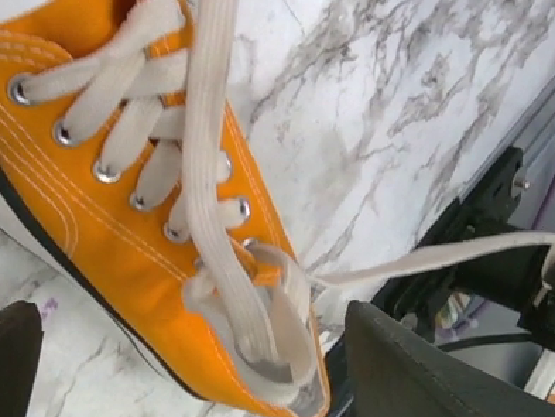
viewer distance to pixel column 174, row 7 (meters):
0.168
pixel column 108, row 69 compared to pixel column 489, row 362, nearer:
pixel column 108, row 69
pixel column 308, row 89 to pixel column 434, row 318 dist (meters):
0.276
